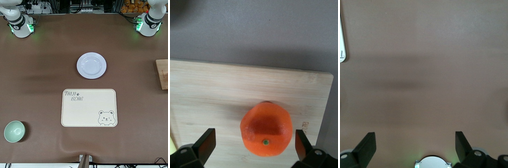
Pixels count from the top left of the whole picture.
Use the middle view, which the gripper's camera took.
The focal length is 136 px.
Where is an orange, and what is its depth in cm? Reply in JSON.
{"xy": [266, 129], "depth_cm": 17.2}
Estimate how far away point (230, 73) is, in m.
0.201
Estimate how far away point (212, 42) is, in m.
0.200
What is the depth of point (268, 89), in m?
0.209
